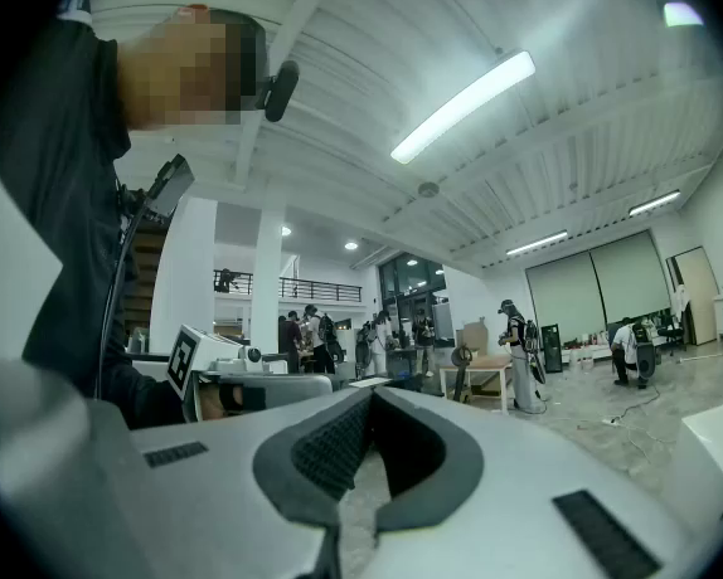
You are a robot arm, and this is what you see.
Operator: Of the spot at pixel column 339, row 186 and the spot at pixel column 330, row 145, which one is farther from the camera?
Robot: The spot at pixel column 339, row 186.
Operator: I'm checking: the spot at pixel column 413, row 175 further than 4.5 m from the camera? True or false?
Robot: False.
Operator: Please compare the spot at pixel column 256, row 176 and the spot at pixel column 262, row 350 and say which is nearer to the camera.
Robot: The spot at pixel column 262, row 350.
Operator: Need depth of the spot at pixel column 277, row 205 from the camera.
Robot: Around 1.77 m.
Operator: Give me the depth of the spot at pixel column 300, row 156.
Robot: Around 1.57 m.
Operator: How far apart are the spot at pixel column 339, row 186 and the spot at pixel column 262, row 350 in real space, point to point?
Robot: Around 1.83 m.
